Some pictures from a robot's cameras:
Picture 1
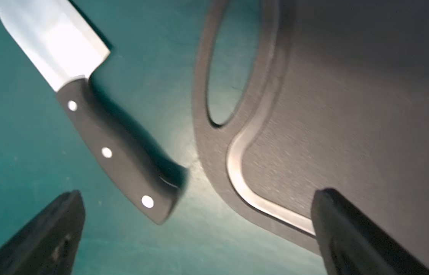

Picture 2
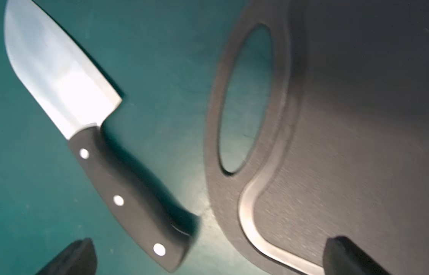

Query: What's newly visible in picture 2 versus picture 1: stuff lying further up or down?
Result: up
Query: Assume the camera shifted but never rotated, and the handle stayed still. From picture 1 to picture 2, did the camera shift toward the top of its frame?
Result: yes
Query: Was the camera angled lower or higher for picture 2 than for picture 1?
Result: higher
